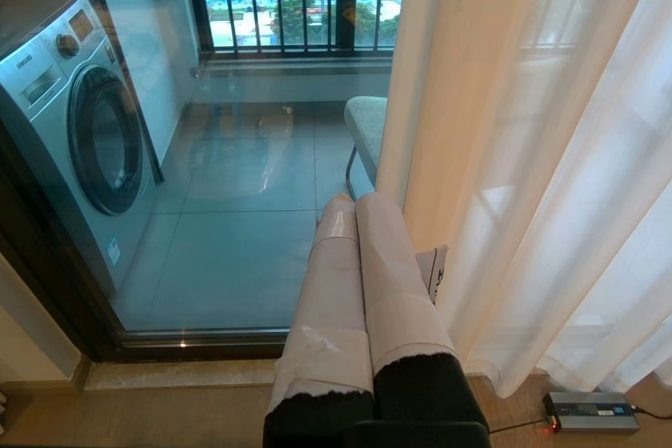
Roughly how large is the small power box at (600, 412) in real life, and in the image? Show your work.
True size ≈ 23.4 cm
Opposite edges: (546, 412), (633, 413)
Size in pixels = √((633 − 546)² + (413 − 412)²) = 87 px
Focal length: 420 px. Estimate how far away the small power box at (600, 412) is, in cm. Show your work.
Depth = focal length × true size / size in pixels = 420 × 23.4 / 87 = 113.0 cm
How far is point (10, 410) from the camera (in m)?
1.221
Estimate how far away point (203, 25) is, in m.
0.647
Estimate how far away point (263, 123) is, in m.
0.772
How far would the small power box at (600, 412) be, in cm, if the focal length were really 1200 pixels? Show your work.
Depth = focal length × true size / size in pixels = 1200 × 23.4 / 87 = 322.8 cm
